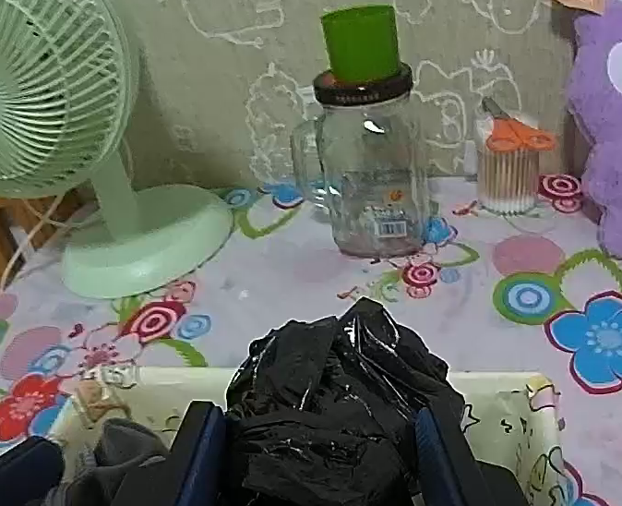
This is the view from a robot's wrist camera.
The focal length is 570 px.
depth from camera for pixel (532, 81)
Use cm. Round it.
~48 centimeters.
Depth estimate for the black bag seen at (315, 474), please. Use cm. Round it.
~10 centimeters.
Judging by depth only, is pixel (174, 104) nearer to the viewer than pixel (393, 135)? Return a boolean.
False
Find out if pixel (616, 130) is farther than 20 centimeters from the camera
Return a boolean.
True
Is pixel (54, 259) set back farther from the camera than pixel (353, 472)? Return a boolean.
True
